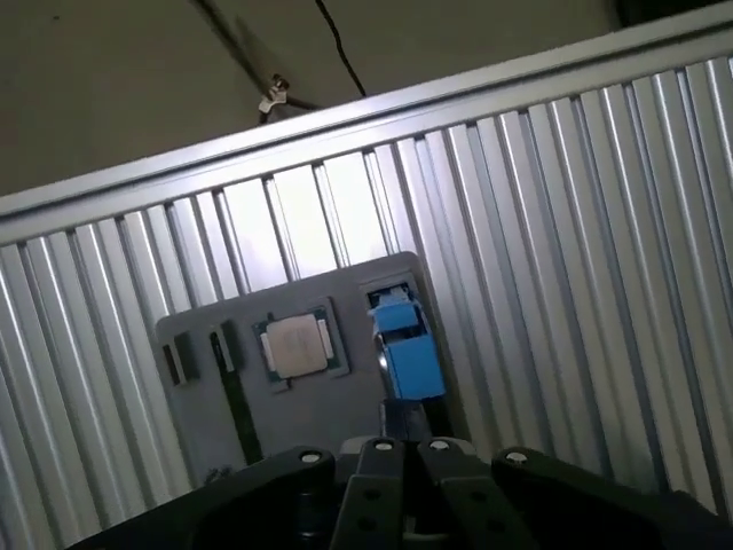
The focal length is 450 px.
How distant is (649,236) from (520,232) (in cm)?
9.8

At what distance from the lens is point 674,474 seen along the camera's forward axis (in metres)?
0.345

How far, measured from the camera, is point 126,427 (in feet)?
1.150

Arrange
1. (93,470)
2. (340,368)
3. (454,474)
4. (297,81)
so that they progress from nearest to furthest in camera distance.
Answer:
(454,474), (340,368), (93,470), (297,81)

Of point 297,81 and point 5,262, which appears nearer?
point 5,262

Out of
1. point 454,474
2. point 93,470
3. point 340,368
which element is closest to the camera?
point 454,474

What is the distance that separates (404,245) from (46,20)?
4.168 ft

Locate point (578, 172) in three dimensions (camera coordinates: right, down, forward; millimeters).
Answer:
(158, -81, 335)

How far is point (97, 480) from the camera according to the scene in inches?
13.91

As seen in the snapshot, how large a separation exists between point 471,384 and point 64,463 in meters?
0.325

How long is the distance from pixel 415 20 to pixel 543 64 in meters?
0.862

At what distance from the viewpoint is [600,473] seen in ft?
1.136

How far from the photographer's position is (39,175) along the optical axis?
1.112 meters

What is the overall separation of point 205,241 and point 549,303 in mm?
264

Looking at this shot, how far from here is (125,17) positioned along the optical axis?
1093 millimetres

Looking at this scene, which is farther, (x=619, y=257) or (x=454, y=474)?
(x=619, y=257)

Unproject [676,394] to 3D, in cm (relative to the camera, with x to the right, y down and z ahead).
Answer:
(23.7, 8.7, 34.3)

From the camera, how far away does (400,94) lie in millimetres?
332

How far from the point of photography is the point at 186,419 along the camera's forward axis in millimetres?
340

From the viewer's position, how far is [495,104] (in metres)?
0.334

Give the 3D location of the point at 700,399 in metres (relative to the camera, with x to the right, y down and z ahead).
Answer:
(0.258, 0.092, 0.346)

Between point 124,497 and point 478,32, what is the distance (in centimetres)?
113.0

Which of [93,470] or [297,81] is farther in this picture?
[297,81]
